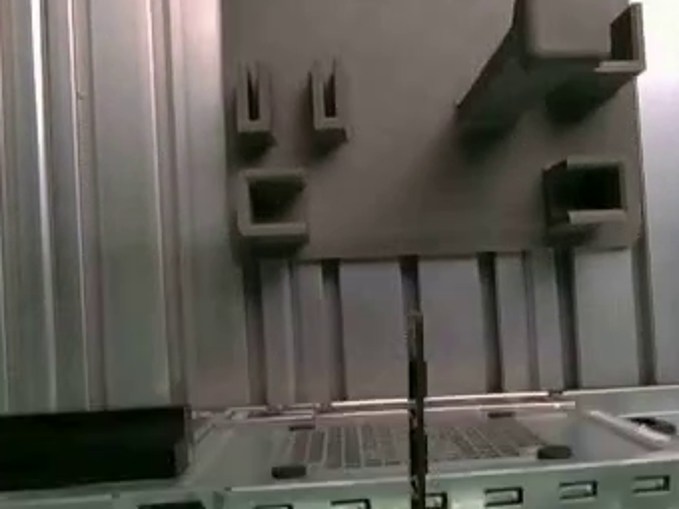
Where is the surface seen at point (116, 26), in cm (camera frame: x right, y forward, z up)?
(-11.2, 40.8, 11.5)

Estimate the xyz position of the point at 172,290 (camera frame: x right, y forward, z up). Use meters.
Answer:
(-0.083, 0.399, -0.018)

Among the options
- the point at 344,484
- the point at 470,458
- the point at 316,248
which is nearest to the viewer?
the point at 344,484

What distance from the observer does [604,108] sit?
0.401 metres

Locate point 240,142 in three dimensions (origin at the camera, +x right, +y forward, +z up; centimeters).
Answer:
(-4.9, 40.1, 5.6)

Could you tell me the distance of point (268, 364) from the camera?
39.7cm

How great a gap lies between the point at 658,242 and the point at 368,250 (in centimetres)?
15.0

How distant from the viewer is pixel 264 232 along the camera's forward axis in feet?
1.173

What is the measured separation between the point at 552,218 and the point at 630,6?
0.105 meters

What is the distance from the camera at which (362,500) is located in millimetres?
224

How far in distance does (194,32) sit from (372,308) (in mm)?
166

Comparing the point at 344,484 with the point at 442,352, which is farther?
the point at 442,352

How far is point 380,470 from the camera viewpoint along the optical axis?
0.239 meters

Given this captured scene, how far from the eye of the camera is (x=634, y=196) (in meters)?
0.394

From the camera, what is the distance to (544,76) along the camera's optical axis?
28.2cm

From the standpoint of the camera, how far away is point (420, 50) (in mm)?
402

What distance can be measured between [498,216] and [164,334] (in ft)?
0.580

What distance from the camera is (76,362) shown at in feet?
1.298

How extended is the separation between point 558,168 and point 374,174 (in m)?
0.090

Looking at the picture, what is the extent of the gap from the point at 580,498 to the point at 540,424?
0.266 feet

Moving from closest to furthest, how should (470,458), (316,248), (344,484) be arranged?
(344,484) < (470,458) < (316,248)

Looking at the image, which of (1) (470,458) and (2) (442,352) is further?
(2) (442,352)

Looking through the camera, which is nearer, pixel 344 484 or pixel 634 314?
pixel 344 484
